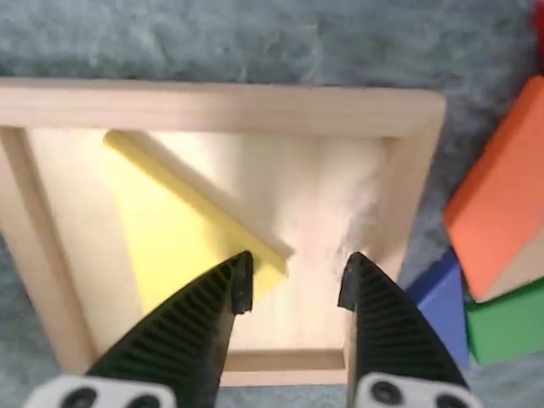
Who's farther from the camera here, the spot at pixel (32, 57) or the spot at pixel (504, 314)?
Looks like the spot at pixel (504, 314).

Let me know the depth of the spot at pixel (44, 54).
0.101 m from the camera.

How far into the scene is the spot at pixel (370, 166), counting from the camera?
Maybe 0.117 m.

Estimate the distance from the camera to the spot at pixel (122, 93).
I'd say 0.098 m.

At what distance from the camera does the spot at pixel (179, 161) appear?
It's 0.115 m away.

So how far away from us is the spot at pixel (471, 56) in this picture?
Somewhere near 0.101 m.

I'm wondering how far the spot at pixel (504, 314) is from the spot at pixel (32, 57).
About 0.175 m.

